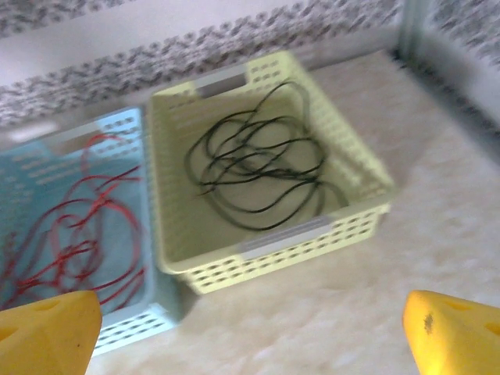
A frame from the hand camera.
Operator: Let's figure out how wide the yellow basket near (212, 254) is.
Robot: around 0.209 m
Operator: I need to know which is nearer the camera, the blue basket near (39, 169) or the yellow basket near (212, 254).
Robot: the yellow basket
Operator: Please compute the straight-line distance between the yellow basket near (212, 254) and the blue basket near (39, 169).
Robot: around 0.339 m
